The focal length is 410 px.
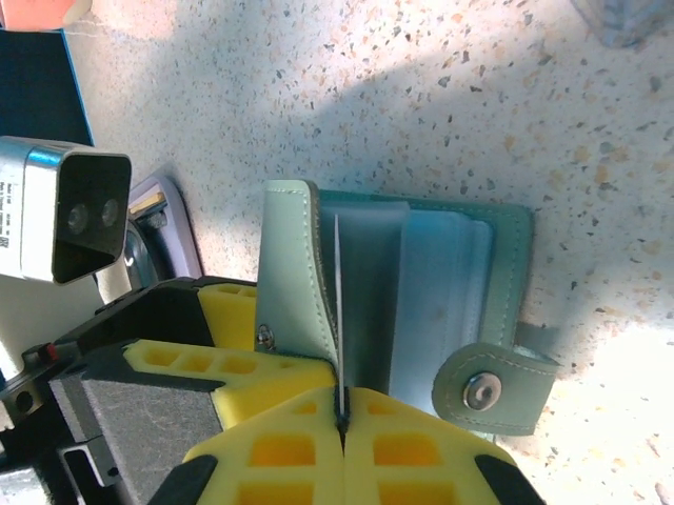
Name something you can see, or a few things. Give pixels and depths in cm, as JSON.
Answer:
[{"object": "inner pockets", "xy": [431, 284], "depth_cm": 12.9}]

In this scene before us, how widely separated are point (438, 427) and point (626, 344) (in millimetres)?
70

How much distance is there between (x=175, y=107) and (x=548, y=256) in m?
0.293

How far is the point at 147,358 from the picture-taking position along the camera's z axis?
0.396ft

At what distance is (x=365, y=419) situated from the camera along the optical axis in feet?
0.241

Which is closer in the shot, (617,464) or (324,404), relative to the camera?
(324,404)

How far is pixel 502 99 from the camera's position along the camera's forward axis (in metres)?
0.117

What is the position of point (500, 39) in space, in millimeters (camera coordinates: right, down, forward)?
(45, -60, 113)

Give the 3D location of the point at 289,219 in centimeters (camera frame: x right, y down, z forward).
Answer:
(-1.5, -1.1, 12.4)

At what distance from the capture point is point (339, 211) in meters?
0.118

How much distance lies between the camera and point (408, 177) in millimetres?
152

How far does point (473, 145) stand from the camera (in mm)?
128

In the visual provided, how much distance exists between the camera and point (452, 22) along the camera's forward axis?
123 mm

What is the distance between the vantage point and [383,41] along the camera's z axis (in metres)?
0.145

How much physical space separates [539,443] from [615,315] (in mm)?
55

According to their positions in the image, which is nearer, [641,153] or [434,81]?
[641,153]

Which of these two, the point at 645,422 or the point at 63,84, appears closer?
the point at 645,422

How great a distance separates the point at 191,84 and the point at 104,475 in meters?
0.246
